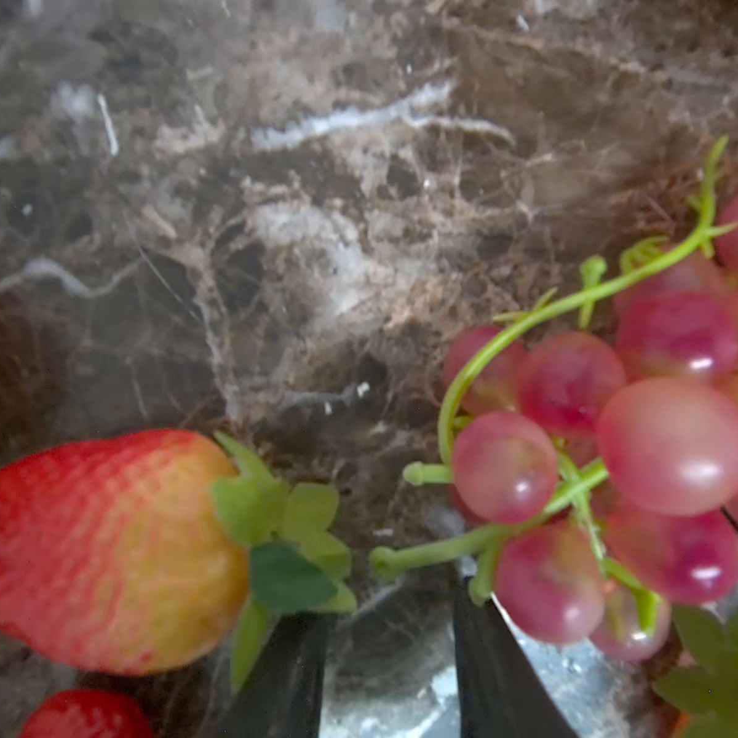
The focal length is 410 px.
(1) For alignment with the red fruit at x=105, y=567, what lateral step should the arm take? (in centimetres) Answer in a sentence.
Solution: The horizontal offset in the image from the tool tip to the red fruit at x=105, y=567 is 4.5 cm to the left.
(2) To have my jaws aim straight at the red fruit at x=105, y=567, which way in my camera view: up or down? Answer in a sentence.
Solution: In the wrist camera image, pointing straight at the red fruit at x=105, y=567 requires the gripper to move up.
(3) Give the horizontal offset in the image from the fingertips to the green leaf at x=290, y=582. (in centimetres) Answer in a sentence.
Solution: To line the gripper up with the green leaf at x=290, y=582, it needs to move 1.6 cm to the left.
